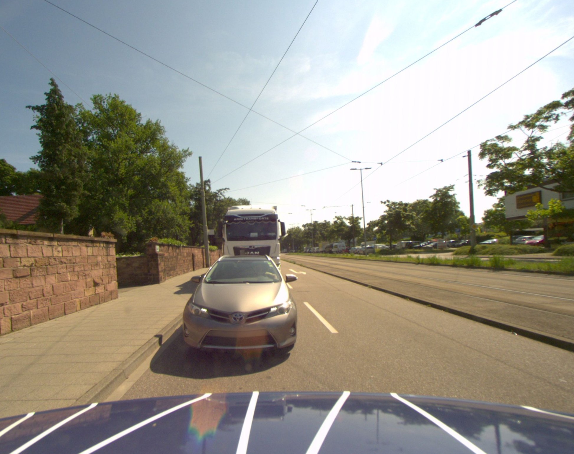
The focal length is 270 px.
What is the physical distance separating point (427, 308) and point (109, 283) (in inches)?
364

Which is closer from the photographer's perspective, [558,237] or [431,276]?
[431,276]

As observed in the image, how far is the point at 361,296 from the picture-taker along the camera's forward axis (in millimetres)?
9608

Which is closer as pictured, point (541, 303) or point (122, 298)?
point (541, 303)

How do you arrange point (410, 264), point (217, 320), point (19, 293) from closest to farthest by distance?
point (217, 320) < point (19, 293) < point (410, 264)

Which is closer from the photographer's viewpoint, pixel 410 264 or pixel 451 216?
pixel 410 264

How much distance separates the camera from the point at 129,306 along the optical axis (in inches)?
297

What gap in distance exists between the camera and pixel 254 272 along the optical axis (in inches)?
217

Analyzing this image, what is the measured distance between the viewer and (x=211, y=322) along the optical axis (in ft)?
10.9

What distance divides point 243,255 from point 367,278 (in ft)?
22.3

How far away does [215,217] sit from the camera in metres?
42.3

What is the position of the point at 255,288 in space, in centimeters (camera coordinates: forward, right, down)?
(477, -61, 114)

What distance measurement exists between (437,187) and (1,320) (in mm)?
50122

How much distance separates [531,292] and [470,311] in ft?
11.6

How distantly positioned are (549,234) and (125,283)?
40.4 m

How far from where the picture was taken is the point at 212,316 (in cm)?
349

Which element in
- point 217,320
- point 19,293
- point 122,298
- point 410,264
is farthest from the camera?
point 410,264

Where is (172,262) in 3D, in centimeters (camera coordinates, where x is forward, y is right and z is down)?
(1516, -689, 211)

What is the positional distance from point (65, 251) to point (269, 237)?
282 inches

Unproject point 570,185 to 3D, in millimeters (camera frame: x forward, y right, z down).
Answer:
(20381, 18302, -2482)

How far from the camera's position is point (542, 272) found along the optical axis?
11.8 m

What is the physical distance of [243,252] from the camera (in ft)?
35.8

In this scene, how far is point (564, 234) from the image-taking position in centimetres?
3061
